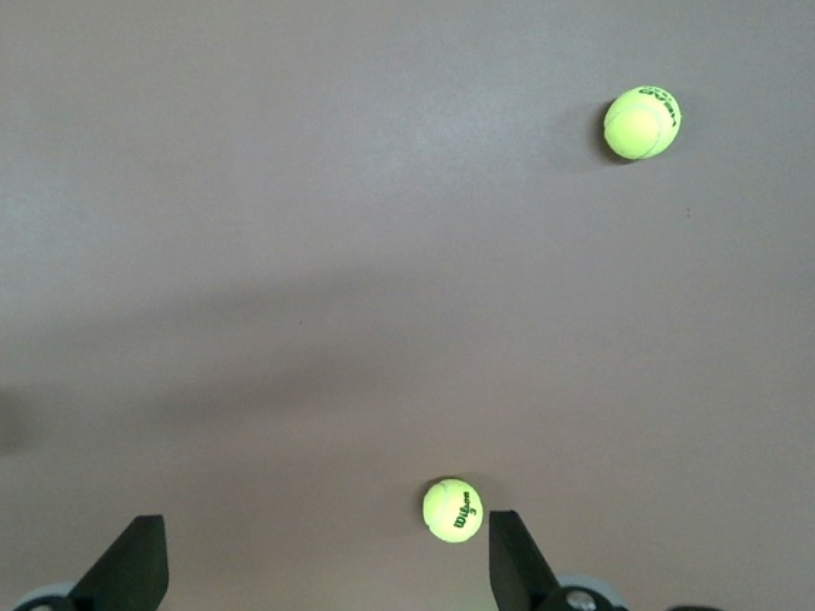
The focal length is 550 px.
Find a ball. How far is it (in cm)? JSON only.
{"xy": [642, 119], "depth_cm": 50.7}
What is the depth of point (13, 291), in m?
0.619
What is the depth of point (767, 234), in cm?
58.2
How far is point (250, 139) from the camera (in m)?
0.576
